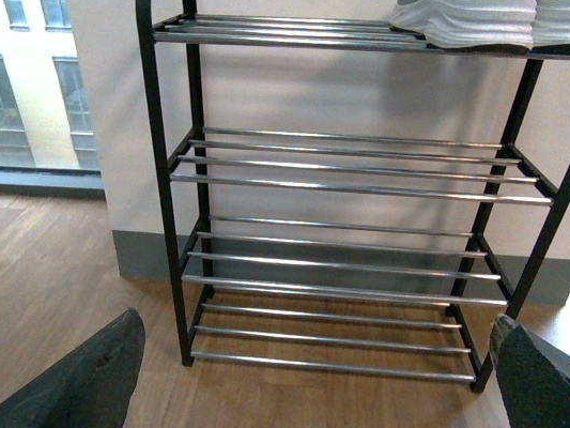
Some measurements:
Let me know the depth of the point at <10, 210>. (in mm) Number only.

1153

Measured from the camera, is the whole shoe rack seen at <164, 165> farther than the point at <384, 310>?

no

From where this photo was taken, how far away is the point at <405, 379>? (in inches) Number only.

27.3

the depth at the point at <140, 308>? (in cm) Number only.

81.1

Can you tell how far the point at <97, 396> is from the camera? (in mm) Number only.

76

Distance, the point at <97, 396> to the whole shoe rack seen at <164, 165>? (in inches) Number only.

18.4

